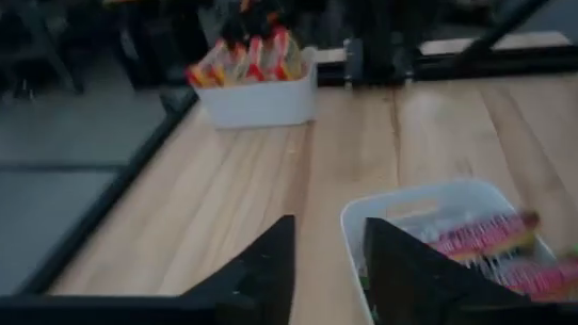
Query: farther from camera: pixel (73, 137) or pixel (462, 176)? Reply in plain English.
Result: Seen from the camera, of pixel (73, 137) and pixel (462, 176) the further one is pixel (73, 137).
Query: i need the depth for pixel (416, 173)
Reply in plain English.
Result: The z-distance from the camera to pixel (416, 173) is 17.3 inches.
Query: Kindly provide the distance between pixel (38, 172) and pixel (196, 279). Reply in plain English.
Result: The distance of pixel (38, 172) from pixel (196, 279) is about 95.4 inches.
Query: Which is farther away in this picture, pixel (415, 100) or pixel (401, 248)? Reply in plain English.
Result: From the camera's viewpoint, the farther of pixel (415, 100) and pixel (401, 248) is pixel (415, 100).
